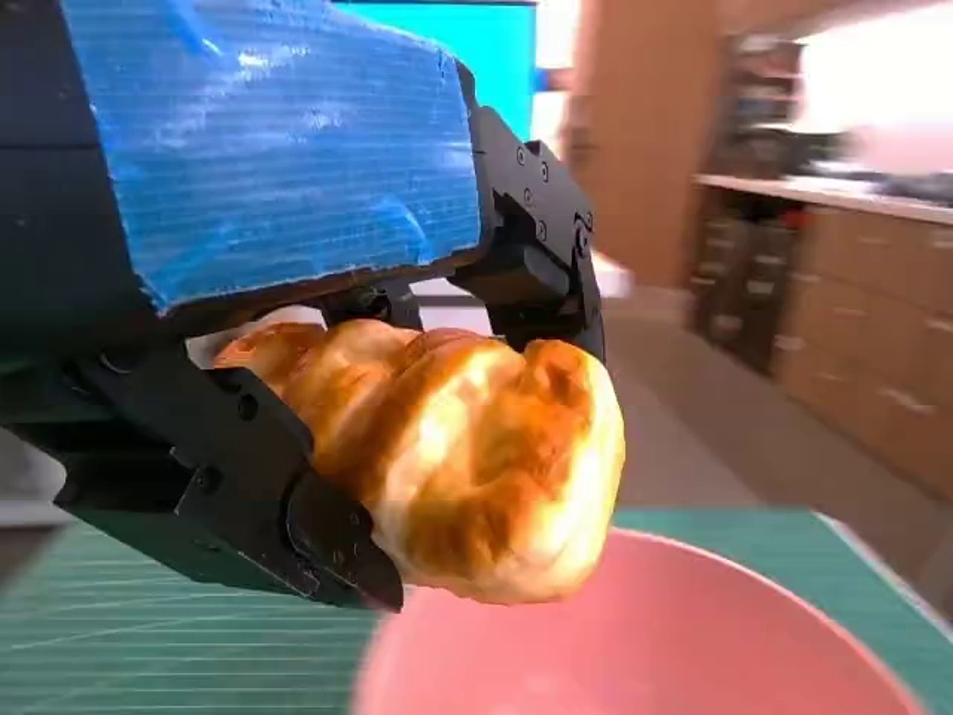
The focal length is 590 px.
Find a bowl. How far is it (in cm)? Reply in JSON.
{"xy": [673, 632], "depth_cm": 27.4}
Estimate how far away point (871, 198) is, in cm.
208.0
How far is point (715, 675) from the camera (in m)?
0.260
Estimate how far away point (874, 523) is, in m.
1.644
